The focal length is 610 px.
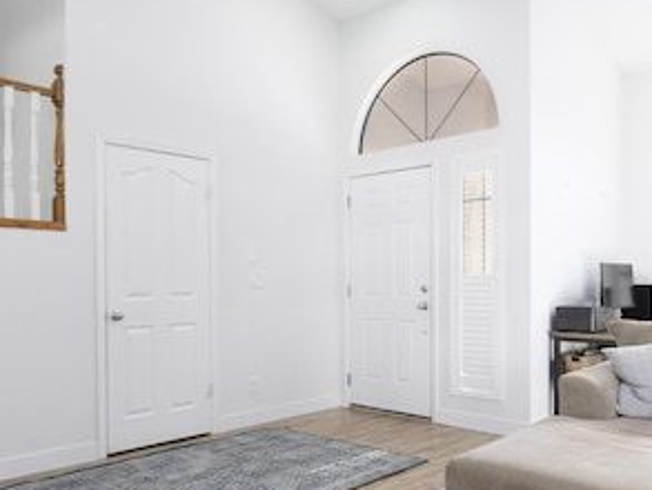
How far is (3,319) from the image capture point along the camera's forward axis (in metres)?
3.71

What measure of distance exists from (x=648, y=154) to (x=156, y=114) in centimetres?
427

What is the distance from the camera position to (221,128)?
15.7 ft

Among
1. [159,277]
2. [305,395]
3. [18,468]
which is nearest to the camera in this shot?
[18,468]

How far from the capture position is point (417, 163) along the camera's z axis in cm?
491

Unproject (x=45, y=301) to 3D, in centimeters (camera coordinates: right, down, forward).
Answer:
(-166, 35, 387)

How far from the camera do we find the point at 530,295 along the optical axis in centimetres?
416

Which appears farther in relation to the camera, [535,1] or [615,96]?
[615,96]

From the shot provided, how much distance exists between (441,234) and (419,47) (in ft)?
5.01

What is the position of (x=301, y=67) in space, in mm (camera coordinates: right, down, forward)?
(-177, -1482, 5364)

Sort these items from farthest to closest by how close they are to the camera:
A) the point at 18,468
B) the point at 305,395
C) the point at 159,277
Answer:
the point at 305,395, the point at 159,277, the point at 18,468

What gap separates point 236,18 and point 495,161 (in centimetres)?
228

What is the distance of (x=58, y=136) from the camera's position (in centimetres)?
404

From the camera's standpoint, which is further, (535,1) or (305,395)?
(305,395)

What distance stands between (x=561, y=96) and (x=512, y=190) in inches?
37.5

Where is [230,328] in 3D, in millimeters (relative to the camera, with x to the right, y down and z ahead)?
(-702, 645, 4727)

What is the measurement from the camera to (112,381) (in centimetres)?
408

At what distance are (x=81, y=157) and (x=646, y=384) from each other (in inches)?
139

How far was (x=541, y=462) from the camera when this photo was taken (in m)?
2.00

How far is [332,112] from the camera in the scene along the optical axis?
220 inches

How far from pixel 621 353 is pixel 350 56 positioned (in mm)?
3740

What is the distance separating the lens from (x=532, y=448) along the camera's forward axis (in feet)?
7.05
